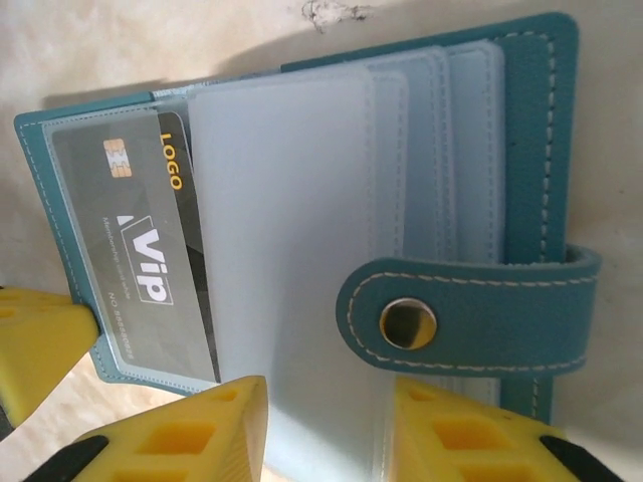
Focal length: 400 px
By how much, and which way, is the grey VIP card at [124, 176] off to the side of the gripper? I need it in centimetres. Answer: left 5.9 cm
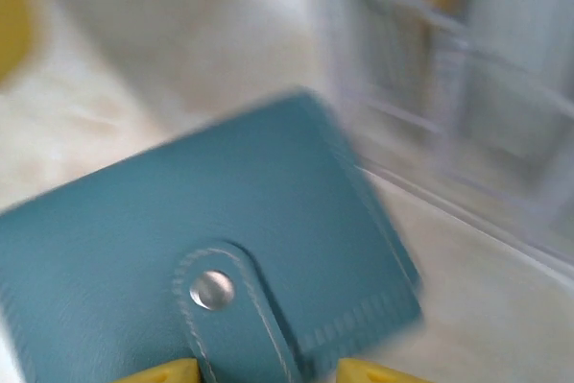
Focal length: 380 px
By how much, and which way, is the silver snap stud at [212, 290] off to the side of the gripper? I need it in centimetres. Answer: left 1.4 cm
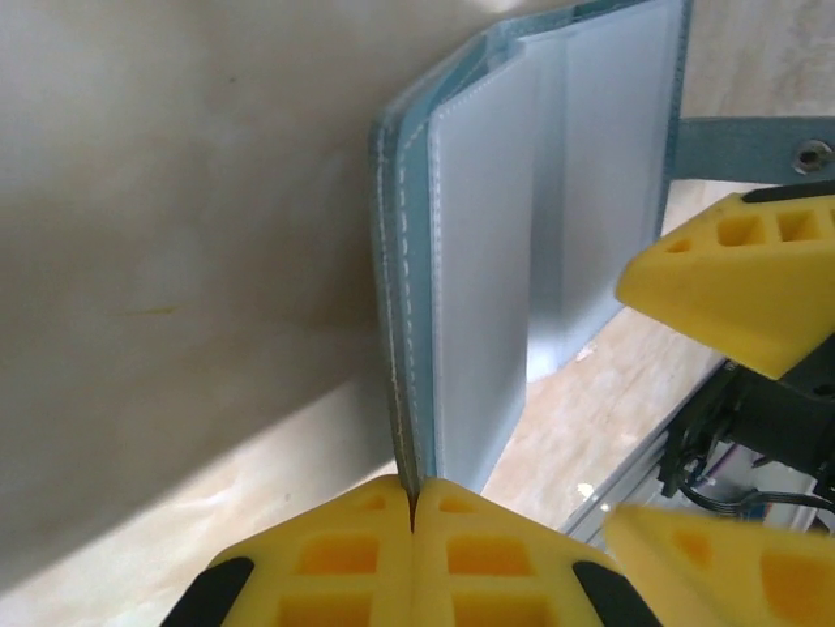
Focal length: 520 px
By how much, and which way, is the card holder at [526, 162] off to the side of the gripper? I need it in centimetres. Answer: right 2.4 cm
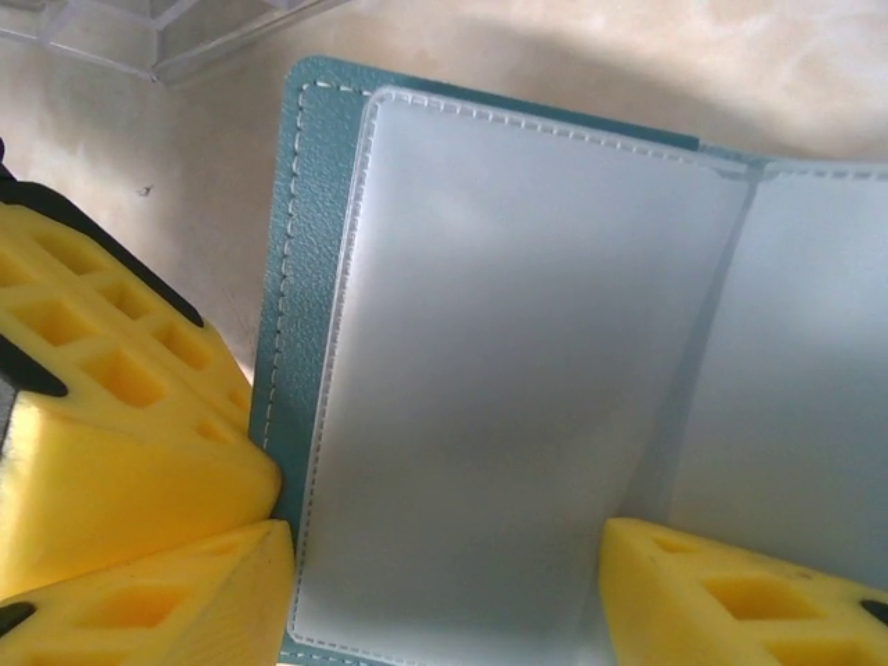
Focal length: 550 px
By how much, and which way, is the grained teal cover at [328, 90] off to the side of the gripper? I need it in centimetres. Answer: left 1.7 cm
